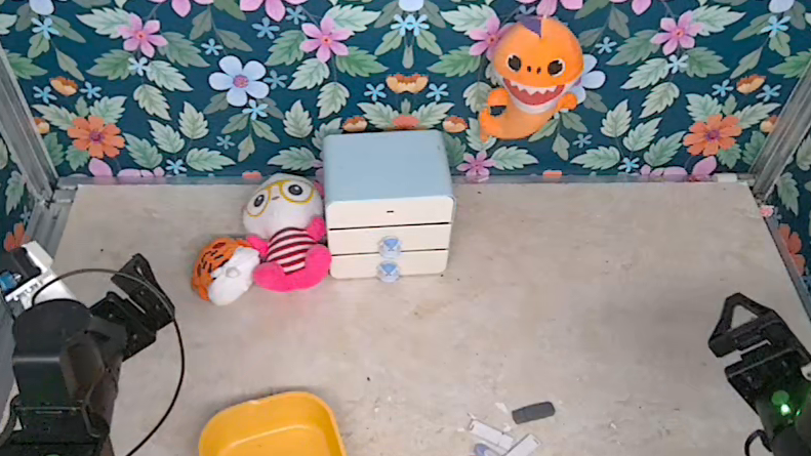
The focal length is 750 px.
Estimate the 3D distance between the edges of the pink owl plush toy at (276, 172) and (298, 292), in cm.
18.6
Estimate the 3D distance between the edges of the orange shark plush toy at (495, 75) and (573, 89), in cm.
10.5
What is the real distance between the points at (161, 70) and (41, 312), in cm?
61.1
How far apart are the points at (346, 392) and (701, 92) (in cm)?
70.8
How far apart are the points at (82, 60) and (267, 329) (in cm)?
47.4
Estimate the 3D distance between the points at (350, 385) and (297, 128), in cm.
42.8
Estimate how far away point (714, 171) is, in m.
1.260
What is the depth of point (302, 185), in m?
1.110
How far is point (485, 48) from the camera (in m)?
1.081
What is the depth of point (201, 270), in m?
1.058
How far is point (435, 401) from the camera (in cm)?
98.4
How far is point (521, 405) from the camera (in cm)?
97.8
